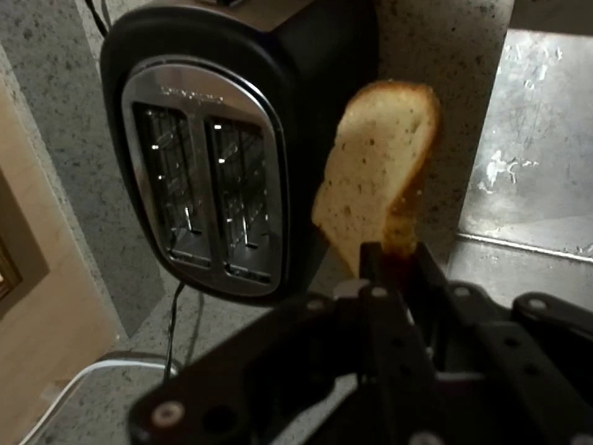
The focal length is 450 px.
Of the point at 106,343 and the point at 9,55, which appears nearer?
the point at 9,55

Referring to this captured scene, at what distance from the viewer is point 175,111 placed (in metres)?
0.294

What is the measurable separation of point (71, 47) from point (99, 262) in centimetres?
28.3

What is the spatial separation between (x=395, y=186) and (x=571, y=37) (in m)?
0.459

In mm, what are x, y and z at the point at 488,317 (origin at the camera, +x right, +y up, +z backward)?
(48, -24, -112)

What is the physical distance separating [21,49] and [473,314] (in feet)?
1.580

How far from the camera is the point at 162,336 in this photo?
73.7 centimetres

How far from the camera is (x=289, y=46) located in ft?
0.837

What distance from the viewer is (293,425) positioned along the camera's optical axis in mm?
117

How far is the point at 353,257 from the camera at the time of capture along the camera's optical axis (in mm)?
180

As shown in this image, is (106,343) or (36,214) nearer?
(36,214)

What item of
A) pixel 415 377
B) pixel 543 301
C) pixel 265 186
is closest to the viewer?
pixel 415 377

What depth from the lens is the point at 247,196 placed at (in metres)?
0.316

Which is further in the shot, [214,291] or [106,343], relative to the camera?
[106,343]

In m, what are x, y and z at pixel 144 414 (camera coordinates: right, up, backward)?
(-0.028, -0.035, -0.083)

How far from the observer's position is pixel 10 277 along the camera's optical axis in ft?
1.626

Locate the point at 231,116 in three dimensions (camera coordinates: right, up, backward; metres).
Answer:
(-0.039, 0.063, -0.273)

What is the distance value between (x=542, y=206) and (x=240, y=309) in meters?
0.485

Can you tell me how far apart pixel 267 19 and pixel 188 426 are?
0.760ft

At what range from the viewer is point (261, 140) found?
0.280 meters

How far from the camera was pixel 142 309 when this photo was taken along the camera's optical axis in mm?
754

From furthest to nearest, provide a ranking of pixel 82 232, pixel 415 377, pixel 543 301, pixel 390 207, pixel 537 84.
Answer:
pixel 82 232
pixel 537 84
pixel 390 207
pixel 543 301
pixel 415 377

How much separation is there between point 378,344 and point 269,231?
230 millimetres
